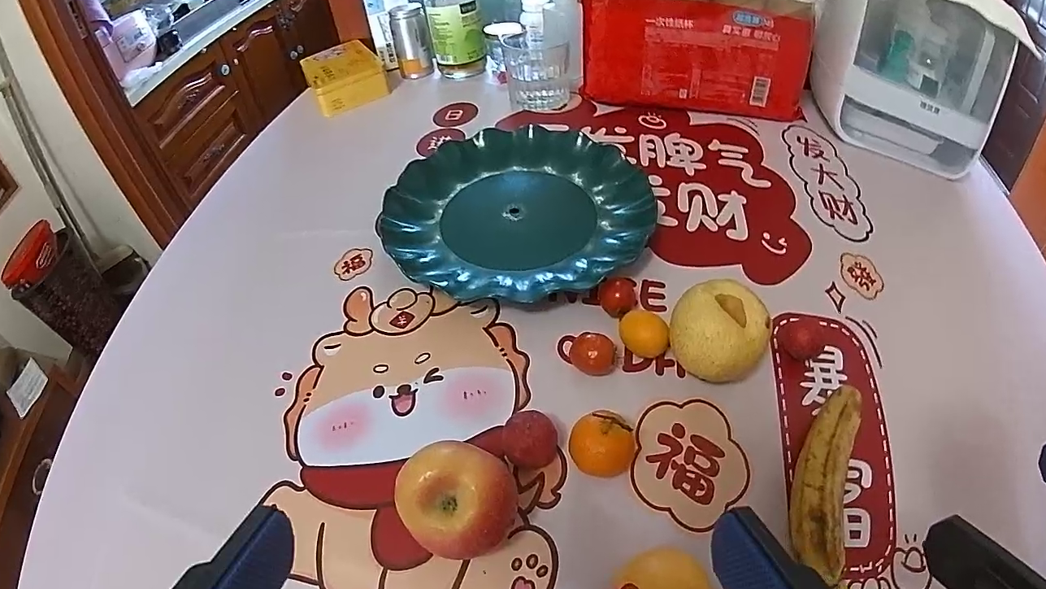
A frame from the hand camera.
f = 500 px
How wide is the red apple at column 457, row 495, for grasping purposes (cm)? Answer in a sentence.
The width across the red apple at column 457, row 495 works out to 6.6 cm.
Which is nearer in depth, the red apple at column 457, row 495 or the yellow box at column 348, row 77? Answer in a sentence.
Of the red apple at column 457, row 495 and the yellow box at column 348, row 77, the lower depth value goes to the red apple.
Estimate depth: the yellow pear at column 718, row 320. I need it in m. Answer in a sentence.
Measured from the camera, the yellow pear at column 718, row 320 is 0.285 m away.
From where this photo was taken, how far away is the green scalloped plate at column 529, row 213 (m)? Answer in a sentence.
The green scalloped plate at column 529, row 213 is at a depth of 0.428 m.
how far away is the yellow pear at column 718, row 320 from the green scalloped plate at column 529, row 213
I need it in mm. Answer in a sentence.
Between the green scalloped plate at column 529, row 213 and the yellow pear at column 718, row 320, the distance is 209 mm.
